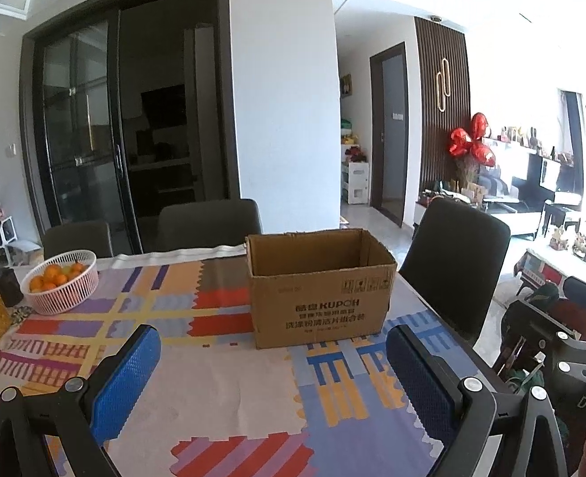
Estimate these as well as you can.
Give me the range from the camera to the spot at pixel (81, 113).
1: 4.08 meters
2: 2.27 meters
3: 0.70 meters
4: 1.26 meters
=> 4
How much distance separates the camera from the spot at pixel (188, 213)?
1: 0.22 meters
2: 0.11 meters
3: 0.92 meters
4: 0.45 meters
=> 3
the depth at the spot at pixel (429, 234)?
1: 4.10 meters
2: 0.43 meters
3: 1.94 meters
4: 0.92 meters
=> 4
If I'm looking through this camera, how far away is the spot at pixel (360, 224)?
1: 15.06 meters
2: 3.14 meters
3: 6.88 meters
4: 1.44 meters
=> 2
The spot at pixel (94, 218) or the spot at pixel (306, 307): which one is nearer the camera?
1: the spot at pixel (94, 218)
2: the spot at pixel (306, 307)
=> 2
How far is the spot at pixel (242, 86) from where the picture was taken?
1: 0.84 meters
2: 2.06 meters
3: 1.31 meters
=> 3
